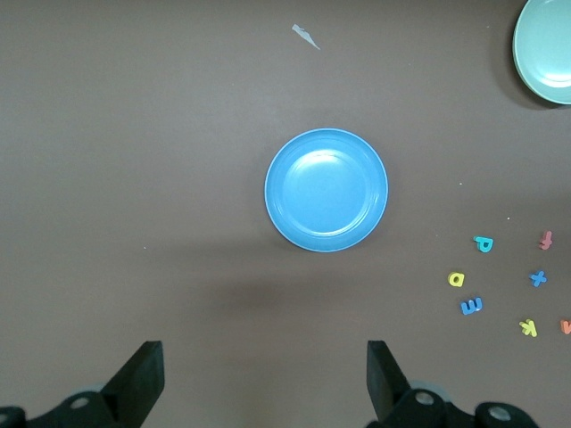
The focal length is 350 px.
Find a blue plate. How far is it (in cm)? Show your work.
Position in the image: (326, 180)
Opposite edges: (326, 128), (326, 251)
Size in the image = 251 - 128 = 123 px
Physical size ≈ 19.7 cm
Distance = focal length * physical size / size in the image = 350 * 19.7 / 123 = 56.1 cm
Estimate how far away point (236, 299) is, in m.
0.593
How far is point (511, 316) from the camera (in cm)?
62.2
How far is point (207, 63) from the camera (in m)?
0.538
